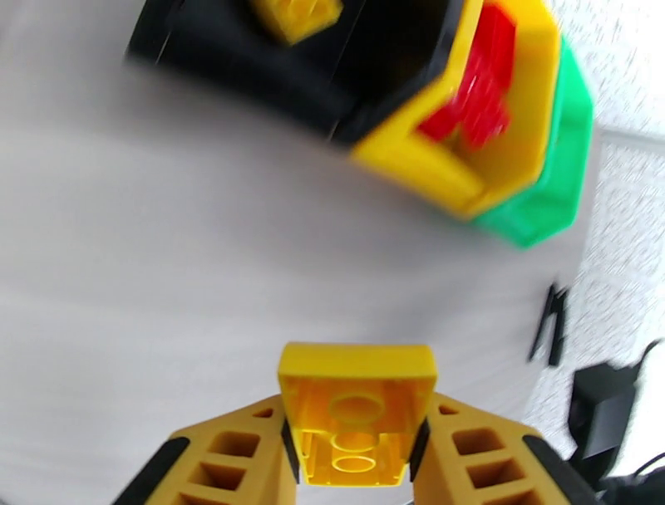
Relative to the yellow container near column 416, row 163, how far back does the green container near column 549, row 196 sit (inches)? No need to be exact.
5 inches
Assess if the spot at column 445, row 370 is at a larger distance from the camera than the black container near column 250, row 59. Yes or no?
yes
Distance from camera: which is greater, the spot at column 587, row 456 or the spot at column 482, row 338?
the spot at column 482, row 338
